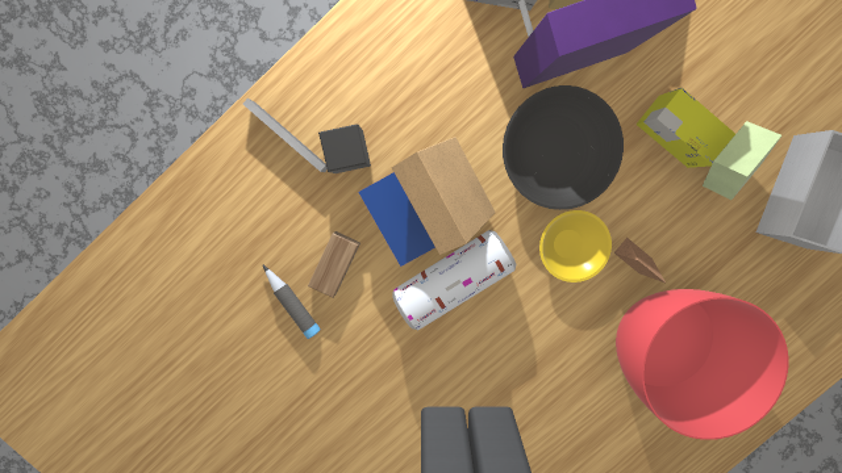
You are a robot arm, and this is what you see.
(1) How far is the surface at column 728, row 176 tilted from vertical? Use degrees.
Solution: 1 deg
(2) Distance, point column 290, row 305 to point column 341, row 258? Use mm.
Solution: 81 mm
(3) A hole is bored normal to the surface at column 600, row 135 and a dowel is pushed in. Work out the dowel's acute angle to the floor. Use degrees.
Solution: 42 deg
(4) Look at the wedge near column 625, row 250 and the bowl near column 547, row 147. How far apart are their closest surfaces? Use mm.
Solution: 75 mm
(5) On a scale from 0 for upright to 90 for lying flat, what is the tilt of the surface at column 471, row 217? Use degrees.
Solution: 31 deg
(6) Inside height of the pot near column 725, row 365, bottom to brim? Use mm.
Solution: 82 mm
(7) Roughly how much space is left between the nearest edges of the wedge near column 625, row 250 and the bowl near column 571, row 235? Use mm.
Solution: 16 mm
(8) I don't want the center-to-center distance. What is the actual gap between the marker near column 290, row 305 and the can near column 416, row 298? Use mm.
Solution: 97 mm
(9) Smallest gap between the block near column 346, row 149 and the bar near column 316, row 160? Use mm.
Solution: 5 mm
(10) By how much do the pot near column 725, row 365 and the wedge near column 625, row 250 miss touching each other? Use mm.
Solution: 15 mm
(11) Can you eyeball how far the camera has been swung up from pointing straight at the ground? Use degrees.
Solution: 7 deg
